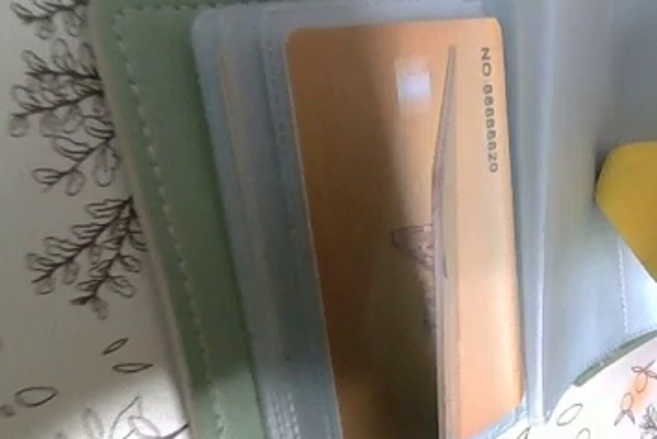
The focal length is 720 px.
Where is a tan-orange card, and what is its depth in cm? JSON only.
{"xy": [369, 84], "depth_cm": 12.2}
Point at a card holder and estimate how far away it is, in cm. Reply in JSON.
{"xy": [595, 50], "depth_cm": 17.2}
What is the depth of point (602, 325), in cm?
19.2
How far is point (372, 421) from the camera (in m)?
0.13
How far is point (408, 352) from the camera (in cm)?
13.7
